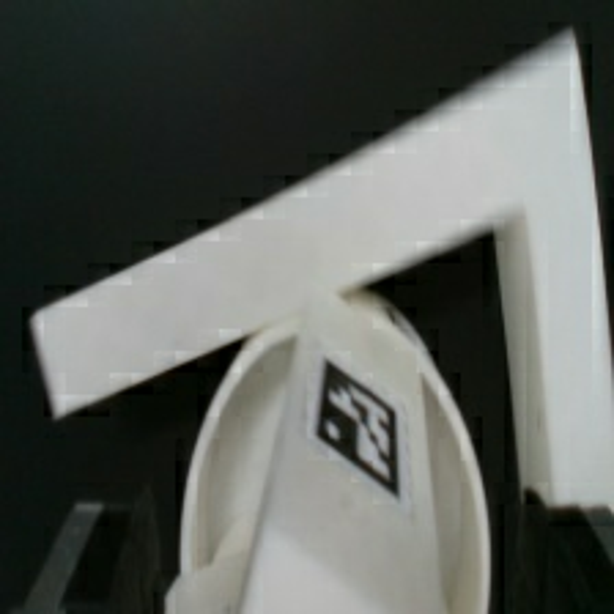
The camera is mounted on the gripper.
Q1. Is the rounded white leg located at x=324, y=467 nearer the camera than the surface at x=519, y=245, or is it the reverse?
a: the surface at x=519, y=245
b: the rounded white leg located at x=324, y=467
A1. b

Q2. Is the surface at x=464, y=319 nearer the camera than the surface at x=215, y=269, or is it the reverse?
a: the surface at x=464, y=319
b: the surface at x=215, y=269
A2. b

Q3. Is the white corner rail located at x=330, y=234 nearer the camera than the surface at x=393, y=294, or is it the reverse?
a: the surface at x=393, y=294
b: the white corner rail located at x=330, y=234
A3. b

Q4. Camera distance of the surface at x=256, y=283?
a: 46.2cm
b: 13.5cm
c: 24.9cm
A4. b

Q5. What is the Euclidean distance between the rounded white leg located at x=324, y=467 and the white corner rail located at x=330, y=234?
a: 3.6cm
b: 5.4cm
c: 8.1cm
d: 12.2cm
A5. b

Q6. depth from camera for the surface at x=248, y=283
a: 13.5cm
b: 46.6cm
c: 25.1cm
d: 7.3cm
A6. a

